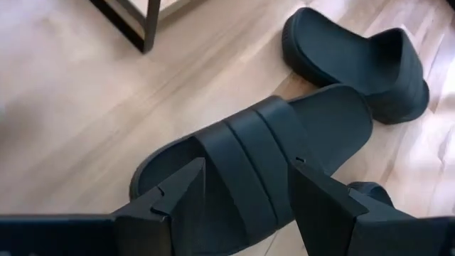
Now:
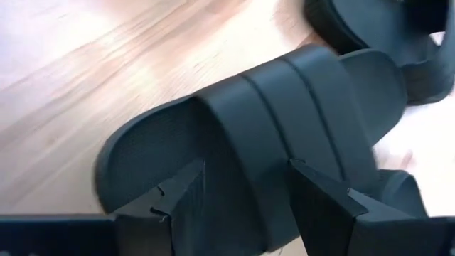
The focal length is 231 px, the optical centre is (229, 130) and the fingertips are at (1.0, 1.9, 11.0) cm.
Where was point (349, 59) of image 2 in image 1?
[317, 95]
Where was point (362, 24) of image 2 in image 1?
[332, 63]
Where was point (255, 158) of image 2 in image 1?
[236, 179]
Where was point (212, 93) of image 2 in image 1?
[203, 134]
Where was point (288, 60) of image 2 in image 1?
[255, 109]
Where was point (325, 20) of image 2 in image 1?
[299, 64]
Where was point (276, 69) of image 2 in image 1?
[248, 116]
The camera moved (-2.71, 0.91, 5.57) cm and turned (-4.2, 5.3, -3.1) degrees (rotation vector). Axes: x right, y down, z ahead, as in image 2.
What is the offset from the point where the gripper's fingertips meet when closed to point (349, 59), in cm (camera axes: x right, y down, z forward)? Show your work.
Same point in image 1: (317, 95)
Lens distortion: small
Corrected for the turn = (317, 95) rotated by (4.2, -5.3, 3.1) degrees = (296, 83)
Disparity in x = 296 - 349 = -53 px
Pixels from centre = 296 - 229 = 67 px
Depth = (focal length · move right - pixels from centre · move ahead) / disparity = (231 · (-2.71) - 67 · 5.57) / (-53) = (-626.01 - 373.19) / (-53) = -999.2 / (-53) = 18.9 cm
Right of the camera = (x - centre x) · depth / focal length = (349 - 229) · 18.9 / 231 = 9.8 cm
Down from the camera = (y - centre y) · depth / focal length = (59 - 130) · 18.9 / 231 = -5.8 cm
Offset = (right, down, depth) - fingertips = (9.8, -5.8, 18.9) - (1.0, 1.9, 11.0) = (8.8, -7.7, 7.9) cm
If I closed now, would that point be between the fingertips? no
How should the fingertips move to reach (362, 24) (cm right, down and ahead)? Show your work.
Same point in image 1: (332, 63)
Lens distortion: small
Corrected for the turn = (332, 63) rotated by (4.2, -5.3, 3.1) degrees = (313, 52)
Disparity in x = 313 - 362 = -49 px
Pixels from centre = 313 - 229 = 84 px
Depth = (focal length · move right - pixels from centre · move ahead) / disparity = (231 · (-2.71) - 84 · 5.57) / (-49) = (-626.01 - 467.88) / (-49) = -1093.89 / (-49) = 22.3 cm
Right of the camera ≈ 13.1 cm
Down from the camera ≈ -10.3 cm
Offset = (right, down, depth) - fingertips = (13.1, -10.3, 22.3) - (1.0, 1.9, 11.0) = (12.1, -12.2, 11.3) cm
If I closed now, would that point be between the fingertips? no
